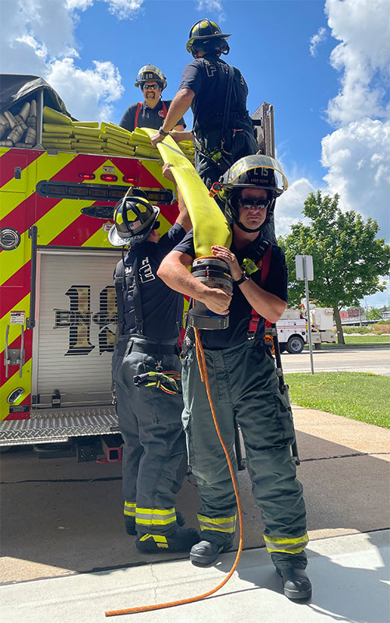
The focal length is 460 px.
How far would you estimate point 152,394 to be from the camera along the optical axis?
2902 mm

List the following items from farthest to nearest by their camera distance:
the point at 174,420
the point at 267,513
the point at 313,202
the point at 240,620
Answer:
the point at 313,202 → the point at 174,420 → the point at 267,513 → the point at 240,620

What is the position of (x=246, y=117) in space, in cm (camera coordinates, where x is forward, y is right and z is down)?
(355, 40, -150)

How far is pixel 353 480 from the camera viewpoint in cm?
407

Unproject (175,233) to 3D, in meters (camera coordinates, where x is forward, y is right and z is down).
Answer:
(3.05, -0.13, -0.52)

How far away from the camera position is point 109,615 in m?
2.10

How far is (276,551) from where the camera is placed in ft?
7.76

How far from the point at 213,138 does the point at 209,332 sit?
1626mm

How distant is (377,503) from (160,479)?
1784mm

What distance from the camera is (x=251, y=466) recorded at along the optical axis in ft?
8.20

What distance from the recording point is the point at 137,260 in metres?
3.17

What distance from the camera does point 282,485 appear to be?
238 cm

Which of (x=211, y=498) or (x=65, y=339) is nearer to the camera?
(x=211, y=498)

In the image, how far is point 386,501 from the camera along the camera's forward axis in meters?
3.54

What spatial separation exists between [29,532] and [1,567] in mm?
504

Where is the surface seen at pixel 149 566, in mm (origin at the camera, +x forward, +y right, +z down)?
(2576, -258, 1432)

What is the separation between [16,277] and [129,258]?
1027mm

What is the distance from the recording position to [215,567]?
99.5 inches

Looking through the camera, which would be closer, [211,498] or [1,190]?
[211,498]

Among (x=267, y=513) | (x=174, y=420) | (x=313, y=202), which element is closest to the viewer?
(x=267, y=513)

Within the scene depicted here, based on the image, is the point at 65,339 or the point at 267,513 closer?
the point at 267,513

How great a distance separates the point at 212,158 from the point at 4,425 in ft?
8.08

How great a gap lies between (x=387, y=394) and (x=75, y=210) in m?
6.96
